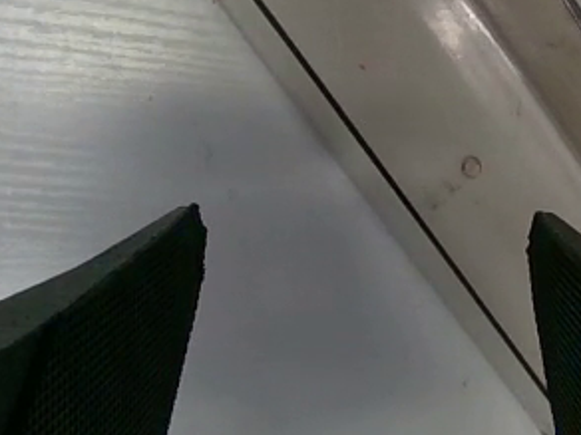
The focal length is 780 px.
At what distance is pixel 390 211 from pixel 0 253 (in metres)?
0.13

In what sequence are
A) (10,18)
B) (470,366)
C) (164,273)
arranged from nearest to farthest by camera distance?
(164,273), (10,18), (470,366)

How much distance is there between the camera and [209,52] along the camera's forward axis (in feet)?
0.86

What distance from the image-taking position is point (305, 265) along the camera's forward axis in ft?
0.92

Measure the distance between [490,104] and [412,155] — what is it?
1.41 inches

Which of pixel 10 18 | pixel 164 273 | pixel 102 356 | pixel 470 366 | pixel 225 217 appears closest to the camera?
pixel 102 356

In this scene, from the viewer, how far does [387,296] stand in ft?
0.95

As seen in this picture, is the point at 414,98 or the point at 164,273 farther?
the point at 414,98

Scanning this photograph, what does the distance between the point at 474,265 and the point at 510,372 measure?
0.05m

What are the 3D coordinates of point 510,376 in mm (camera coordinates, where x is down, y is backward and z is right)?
(61, -301, 85)

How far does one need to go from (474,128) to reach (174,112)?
108 mm

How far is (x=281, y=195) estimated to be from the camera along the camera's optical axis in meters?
0.28

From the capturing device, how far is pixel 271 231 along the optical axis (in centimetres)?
27.7

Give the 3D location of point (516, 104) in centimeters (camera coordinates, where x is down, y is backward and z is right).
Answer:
(-4.3, -28.4, 8.5)

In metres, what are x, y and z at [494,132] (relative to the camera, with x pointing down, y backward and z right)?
(-0.032, -0.284, 0.076)

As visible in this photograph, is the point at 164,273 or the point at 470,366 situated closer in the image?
the point at 164,273

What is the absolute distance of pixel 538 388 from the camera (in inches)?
11.95

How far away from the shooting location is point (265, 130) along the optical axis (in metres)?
0.27

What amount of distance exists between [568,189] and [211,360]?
5.77 inches

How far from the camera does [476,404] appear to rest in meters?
0.30

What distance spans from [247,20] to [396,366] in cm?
13.7

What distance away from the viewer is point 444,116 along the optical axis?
28.0 centimetres

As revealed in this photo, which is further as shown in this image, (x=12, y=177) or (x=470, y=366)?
(x=470, y=366)
